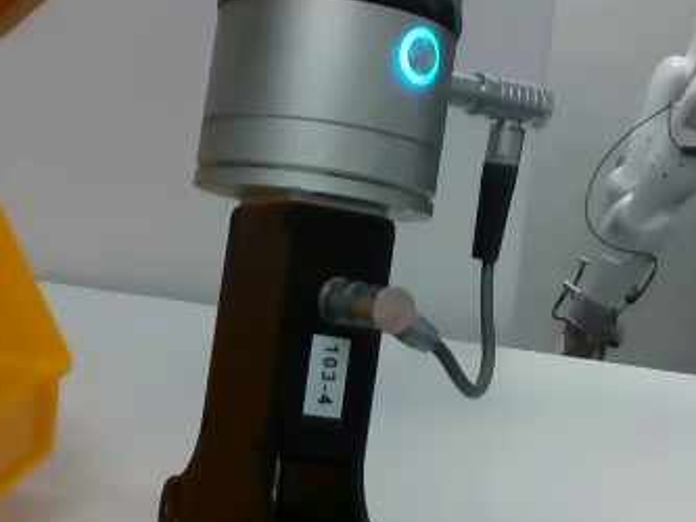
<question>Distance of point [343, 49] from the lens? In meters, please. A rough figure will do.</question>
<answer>0.3</answer>
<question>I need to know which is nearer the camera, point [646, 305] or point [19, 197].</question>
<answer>point [19, 197]</answer>
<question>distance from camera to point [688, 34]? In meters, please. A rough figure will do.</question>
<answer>2.5</answer>
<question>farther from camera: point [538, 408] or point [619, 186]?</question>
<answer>point [619, 186]</answer>
